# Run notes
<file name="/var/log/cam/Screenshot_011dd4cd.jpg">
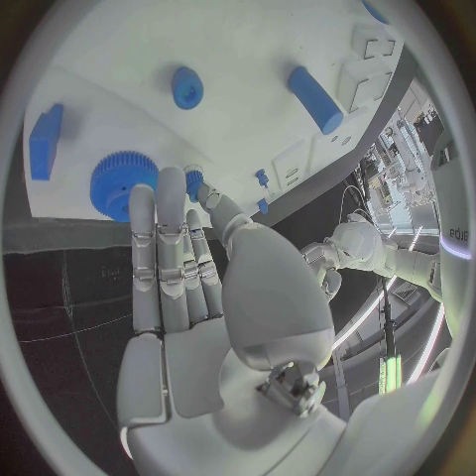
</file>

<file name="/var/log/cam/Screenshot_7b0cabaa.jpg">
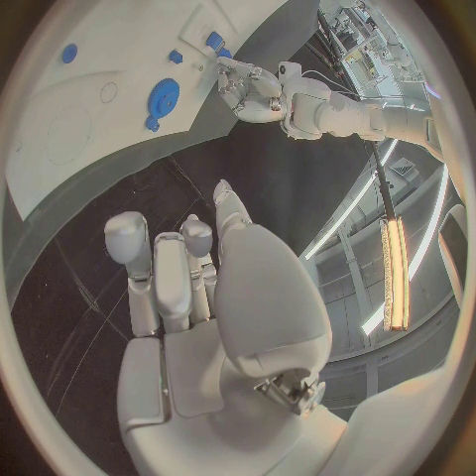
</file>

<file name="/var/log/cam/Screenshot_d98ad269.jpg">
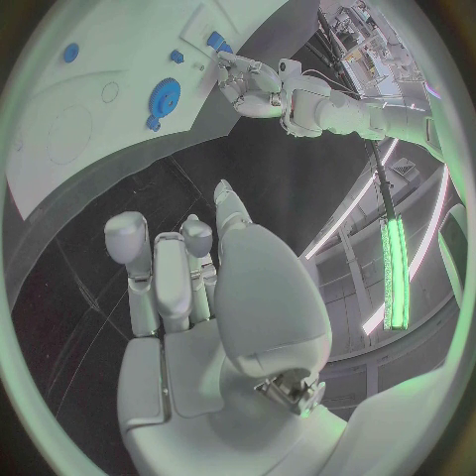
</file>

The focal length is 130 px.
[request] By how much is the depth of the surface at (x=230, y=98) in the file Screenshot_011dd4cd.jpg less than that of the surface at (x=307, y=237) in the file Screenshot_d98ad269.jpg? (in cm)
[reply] 118.2 centimeters
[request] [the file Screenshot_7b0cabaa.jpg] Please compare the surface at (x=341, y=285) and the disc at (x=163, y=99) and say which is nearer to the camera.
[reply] the disc at (x=163, y=99)
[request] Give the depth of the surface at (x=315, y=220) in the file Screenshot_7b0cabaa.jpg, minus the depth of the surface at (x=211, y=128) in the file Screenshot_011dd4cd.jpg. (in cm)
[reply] 107.5 centimeters
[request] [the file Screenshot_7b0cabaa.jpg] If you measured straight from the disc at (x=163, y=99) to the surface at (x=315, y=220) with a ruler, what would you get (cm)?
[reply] about 135.3 centimeters
